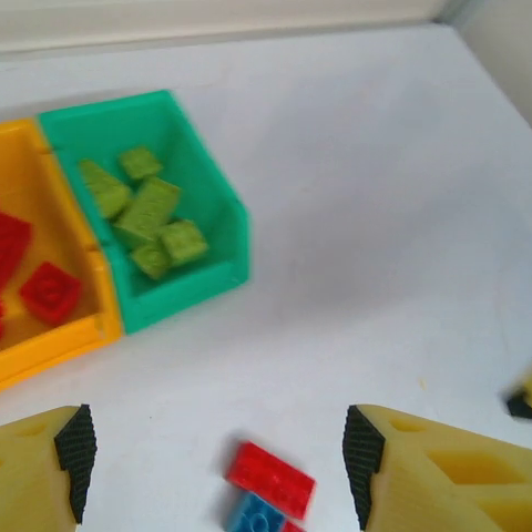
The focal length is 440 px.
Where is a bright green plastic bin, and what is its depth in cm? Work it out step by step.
Location: (94, 132)
Edges: (116, 100), (199, 302)
Size in pixels = sqrt((199 - 116)**2 + (302 - 100)**2) = 218 px
Actual size ~ 18.2 cm
Depth = focal length * actual size / size in pixels = 440 * 18.2 / 218 = 36.7 cm
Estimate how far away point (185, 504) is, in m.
0.322
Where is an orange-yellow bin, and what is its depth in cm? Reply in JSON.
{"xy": [6, 161], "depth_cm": 34.0}
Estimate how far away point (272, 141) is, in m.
0.507
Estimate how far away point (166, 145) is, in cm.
40.6
